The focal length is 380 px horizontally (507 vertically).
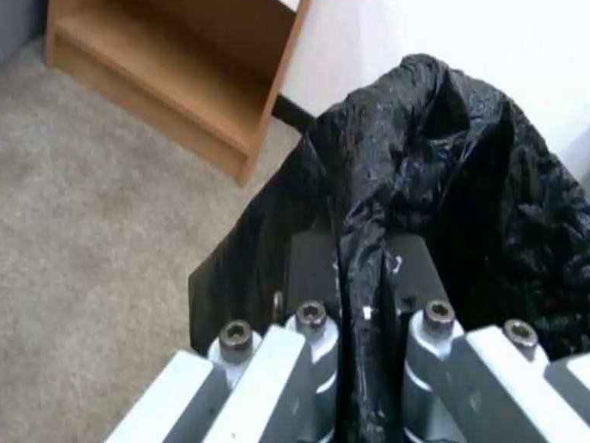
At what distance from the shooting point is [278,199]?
0.15 m

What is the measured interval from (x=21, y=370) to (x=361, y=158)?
41.9 centimetres

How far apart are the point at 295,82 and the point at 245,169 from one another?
0.32 m

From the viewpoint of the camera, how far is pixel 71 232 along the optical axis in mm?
510

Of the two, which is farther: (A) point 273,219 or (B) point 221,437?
(A) point 273,219

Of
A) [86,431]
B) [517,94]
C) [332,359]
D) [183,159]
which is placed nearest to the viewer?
[332,359]

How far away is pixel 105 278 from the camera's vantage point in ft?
1.61

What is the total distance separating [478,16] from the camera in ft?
2.81

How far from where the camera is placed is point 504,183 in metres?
0.17

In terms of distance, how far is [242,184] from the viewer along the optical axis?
74.3 cm

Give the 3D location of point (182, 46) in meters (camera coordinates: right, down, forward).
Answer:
(-0.246, -0.289, 0.842)

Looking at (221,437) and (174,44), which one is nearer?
(221,437)

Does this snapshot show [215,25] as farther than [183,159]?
Yes

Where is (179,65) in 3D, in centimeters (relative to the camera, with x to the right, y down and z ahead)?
(-23.4, -23.8, 78.0)

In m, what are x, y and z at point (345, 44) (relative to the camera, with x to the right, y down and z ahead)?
(0.126, -0.325, 0.919)

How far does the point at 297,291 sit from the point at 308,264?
0.01 m

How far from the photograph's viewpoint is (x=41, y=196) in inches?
20.62

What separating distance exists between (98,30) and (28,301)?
1.456 ft

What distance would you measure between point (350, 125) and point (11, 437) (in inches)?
15.52

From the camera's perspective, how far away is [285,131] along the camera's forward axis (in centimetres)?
97.8

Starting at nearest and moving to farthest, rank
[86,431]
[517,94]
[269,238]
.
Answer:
[269,238]
[86,431]
[517,94]

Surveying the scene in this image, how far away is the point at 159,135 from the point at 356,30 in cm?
49.7

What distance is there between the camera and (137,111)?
2.344 feet
